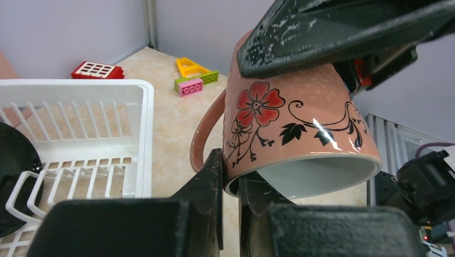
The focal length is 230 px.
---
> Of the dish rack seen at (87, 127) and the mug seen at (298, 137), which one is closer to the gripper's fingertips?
mug
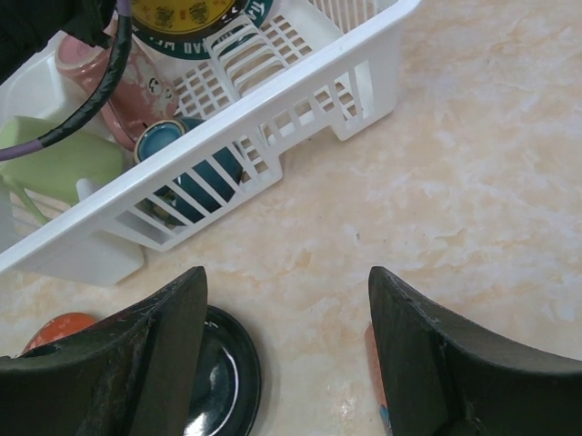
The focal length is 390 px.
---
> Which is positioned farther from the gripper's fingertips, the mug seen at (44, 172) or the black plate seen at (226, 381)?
mug
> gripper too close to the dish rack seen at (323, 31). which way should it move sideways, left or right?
left
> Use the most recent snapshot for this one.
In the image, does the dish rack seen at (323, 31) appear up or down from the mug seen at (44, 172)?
up
